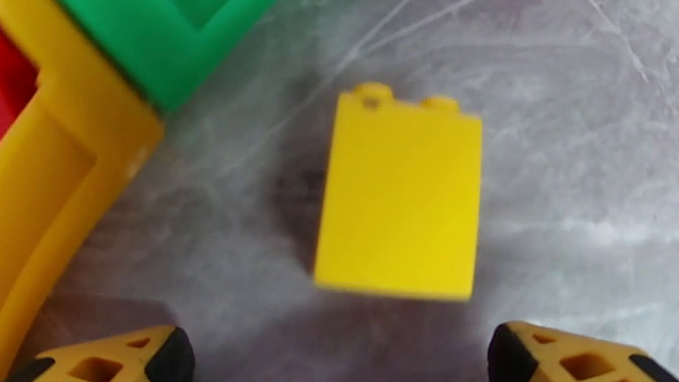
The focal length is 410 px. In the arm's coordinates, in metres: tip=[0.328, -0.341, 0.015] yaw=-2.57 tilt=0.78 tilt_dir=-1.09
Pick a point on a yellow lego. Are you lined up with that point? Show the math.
Yellow lego: pixel (402, 190)
Spot straight below the gripper: (347, 339)
Gap right in the image ≈ 0.008 m
Gap up in the image ≈ 0.034 m
Image right, in the arm's axes = (cos(yaw), sin(yaw)) = (cos(-2.57), sin(-2.57)) = (-0.841, -0.541)
Image up, in the arm's axes = (-sin(yaw), cos(yaw)) = (0.541, -0.841)
Move = gap right · image right + gap up · image up = 0.008 · (-0.841, -0.541) + 0.034 · (0.541, -0.841) = (0.012, -0.033) m
New position = tip + move = (0.328, -0.341) + (0.012, -0.033) = (0.340, -0.374) m
Length of the move = √(0.012² + (-0.033)²) = 0.035 m
Lined up (within 0.02 m)? 0.035 ≥ 0.02, so no
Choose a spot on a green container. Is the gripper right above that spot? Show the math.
Green container: pixel (165, 19)
Spot straight below the gripper: (347, 339)
Gap right in the image ≈ -0.041 m
Gap up in the image ≈ 0.064 m
Image right, in the arm's axes = (cos(yaw), sin(yaw)) = (cos(-2.57), sin(-2.57)) = (-0.841, -0.541)
Image up, in the arm's axes = (-sin(yaw), cos(yaw)) = (0.541, -0.841)
Move = gap right · image right + gap up · image up = -0.041 · (-0.841, -0.541) + 0.064 · (0.541, -0.841) = (0.069, -0.032) m
New position = tip + move = (0.328, -0.341) + (0.069, -0.032) = (0.397, -0.373) m
Length of the move = √(0.069² + (-0.032)²) = 0.076 m
Lined up (within 0.02 m)? 0.076 ≥ 0.02, so no
